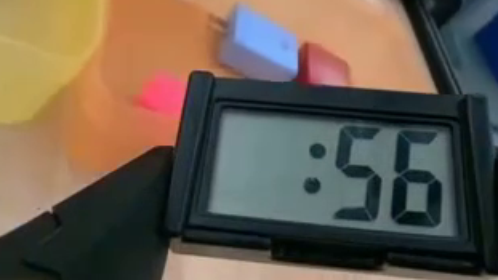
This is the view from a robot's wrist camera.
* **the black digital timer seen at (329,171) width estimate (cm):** 3.3
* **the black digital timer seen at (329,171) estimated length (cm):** 5.7
